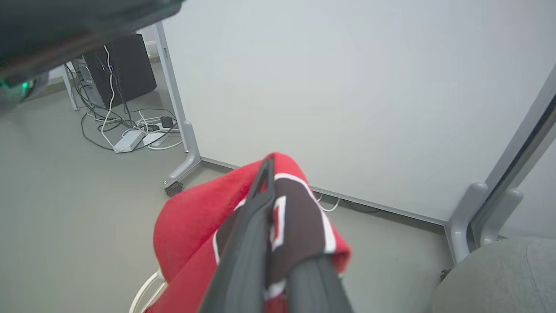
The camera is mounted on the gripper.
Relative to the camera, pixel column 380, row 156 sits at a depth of 23.8 inches.
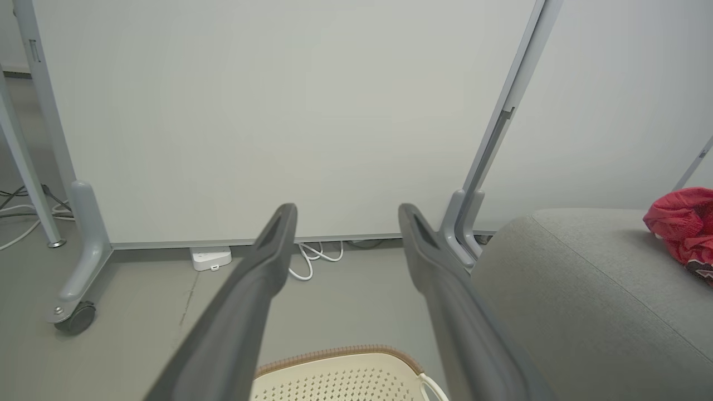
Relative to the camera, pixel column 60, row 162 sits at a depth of 20.1 inches.
